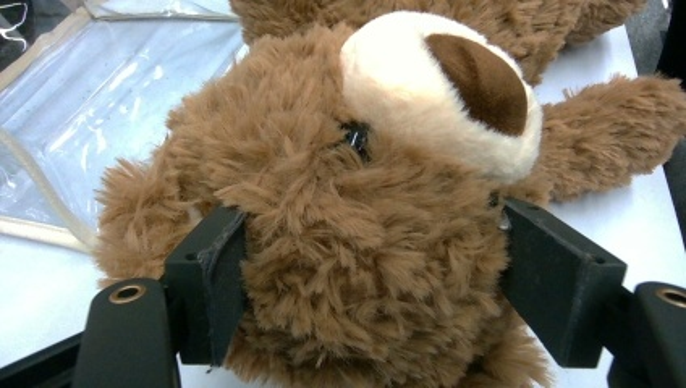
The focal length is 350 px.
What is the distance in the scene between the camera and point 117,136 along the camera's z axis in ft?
0.87

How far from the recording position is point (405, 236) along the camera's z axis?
0.252 feet

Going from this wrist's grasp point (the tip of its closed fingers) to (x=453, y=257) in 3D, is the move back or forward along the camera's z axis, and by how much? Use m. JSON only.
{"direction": "back", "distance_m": 0.035}

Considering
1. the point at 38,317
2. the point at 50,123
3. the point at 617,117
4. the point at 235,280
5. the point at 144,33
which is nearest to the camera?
the point at 235,280

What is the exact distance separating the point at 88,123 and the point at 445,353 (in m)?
0.31

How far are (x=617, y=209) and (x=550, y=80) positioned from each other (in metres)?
0.10

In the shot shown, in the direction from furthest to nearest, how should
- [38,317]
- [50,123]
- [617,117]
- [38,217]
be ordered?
1. [50,123]
2. [38,217]
3. [38,317]
4. [617,117]

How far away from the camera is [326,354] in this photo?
82 millimetres

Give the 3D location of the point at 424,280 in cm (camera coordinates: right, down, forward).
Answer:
(1.8, 1.9, 7.7)

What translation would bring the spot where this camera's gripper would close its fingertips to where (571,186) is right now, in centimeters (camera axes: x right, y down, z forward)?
(9.8, -1.1, 5.0)

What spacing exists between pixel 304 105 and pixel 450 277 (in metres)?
0.05

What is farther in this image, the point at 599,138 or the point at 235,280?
the point at 599,138

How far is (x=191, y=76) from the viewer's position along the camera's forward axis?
293mm

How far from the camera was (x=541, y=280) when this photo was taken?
76 millimetres

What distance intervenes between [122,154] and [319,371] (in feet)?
0.79

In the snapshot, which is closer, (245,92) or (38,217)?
(245,92)

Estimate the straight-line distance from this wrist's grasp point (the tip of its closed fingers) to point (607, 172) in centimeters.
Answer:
12.1

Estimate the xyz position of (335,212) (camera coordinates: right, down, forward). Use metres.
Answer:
(-0.002, 0.004, 0.077)

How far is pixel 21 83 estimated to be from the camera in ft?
1.06

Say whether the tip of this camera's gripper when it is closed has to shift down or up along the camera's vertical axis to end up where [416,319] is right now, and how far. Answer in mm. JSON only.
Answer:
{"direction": "down", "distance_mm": 21}

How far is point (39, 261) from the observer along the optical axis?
211 millimetres

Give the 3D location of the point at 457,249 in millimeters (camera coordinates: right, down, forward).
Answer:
(26, 13, 79)

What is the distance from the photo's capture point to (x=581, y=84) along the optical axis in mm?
228

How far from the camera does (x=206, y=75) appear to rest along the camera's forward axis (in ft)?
0.96

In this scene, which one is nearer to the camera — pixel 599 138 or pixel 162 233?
pixel 162 233

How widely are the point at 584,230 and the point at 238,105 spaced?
177 mm
